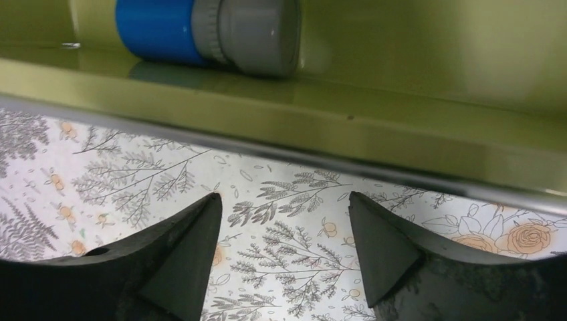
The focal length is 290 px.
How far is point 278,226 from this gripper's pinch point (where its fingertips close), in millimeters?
104

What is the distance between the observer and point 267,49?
0.318ft

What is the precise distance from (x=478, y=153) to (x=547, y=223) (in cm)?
19.8

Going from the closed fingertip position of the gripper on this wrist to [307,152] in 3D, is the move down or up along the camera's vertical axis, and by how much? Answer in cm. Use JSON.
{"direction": "up", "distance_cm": 2.1}

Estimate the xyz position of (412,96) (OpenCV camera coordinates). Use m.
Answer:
(0.050, -0.027, 0.115)

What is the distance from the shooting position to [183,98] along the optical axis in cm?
7.8

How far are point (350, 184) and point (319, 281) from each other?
100 mm

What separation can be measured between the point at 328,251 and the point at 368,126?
0.195m

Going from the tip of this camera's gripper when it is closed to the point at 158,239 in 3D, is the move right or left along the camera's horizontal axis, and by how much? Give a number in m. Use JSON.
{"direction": "left", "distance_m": 0.037}

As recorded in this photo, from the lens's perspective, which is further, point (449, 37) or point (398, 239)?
point (449, 37)

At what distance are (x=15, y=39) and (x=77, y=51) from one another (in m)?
0.021

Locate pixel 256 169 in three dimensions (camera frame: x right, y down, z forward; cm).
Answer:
(-2.4, 0.5, 23.3)

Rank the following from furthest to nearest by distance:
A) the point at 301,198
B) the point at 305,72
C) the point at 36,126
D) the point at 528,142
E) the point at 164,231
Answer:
the point at 36,126, the point at 301,198, the point at 305,72, the point at 164,231, the point at 528,142

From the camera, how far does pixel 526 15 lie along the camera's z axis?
10.3 cm

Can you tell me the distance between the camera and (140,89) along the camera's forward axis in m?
0.079

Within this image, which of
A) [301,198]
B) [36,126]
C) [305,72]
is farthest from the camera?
[36,126]

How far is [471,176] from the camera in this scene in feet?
0.228

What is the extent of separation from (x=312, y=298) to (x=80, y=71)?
0.831 feet

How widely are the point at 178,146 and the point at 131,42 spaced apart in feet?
0.458

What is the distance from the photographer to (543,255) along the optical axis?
21.0cm

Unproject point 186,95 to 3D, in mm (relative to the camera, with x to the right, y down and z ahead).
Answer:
(-27, -18, 77)

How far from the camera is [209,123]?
0.079 metres

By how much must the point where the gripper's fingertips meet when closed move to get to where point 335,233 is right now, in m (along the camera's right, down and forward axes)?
(0.042, 0.039, 0.089)

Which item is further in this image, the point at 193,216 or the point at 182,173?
the point at 182,173

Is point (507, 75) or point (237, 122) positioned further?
point (507, 75)

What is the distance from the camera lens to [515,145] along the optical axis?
67 mm

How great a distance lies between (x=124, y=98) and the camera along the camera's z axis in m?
0.081
